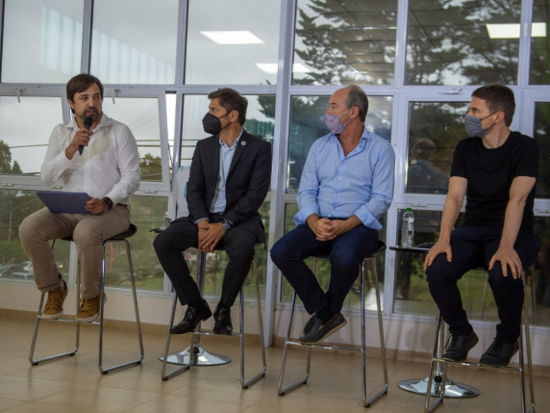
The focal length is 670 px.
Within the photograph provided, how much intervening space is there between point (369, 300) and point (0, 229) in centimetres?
298

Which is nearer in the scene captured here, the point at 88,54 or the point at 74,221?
the point at 74,221

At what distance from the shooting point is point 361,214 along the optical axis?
3364 millimetres

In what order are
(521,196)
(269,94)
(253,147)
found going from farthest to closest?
(269,94) → (253,147) → (521,196)

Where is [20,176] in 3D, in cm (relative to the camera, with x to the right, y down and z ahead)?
(-200, -23, 532)

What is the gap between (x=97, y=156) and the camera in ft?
13.1

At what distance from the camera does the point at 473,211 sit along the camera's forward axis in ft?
10.9

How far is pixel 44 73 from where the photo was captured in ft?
17.4

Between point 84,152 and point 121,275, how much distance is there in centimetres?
140

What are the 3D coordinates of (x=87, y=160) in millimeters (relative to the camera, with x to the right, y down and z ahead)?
(-1099, -271, 3979)

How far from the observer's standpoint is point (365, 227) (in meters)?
3.38

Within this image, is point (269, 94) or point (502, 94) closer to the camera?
point (502, 94)

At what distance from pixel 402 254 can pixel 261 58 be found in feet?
5.66

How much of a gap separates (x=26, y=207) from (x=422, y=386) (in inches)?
134

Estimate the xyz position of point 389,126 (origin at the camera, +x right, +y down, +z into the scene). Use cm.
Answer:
(77, -54, 453)

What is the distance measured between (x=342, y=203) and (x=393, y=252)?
1.09 m

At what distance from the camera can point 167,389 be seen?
3.32 meters

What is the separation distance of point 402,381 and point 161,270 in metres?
2.09

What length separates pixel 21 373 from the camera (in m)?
3.53

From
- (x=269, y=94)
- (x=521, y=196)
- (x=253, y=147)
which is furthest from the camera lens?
(x=269, y=94)

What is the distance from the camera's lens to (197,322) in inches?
137

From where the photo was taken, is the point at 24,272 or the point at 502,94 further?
the point at 24,272

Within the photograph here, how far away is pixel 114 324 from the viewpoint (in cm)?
500
